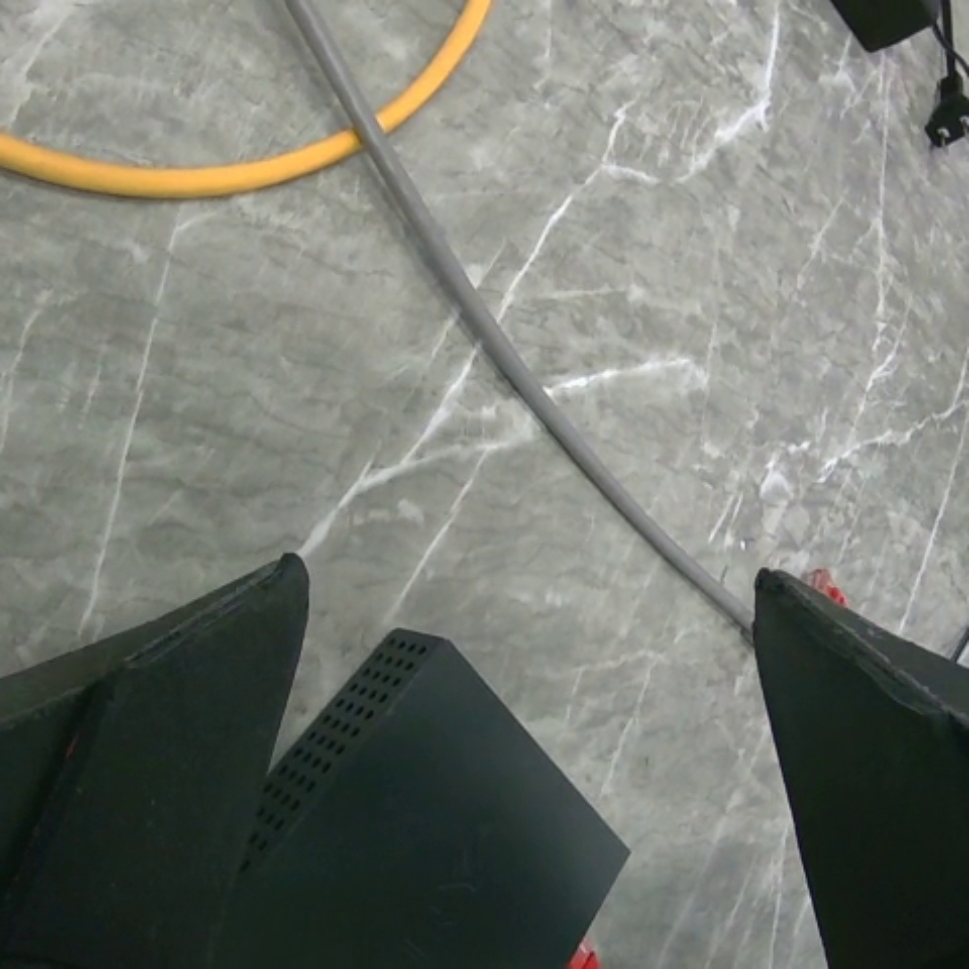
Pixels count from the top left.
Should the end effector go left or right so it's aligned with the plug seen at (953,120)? right
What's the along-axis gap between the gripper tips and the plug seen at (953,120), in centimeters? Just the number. 37.5
